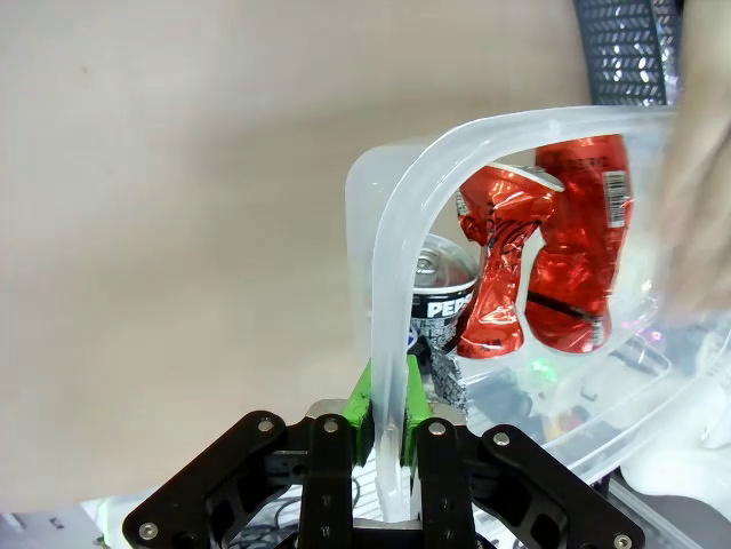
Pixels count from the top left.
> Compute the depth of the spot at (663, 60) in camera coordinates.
Roughly 334 mm.
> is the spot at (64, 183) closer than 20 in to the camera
Yep.
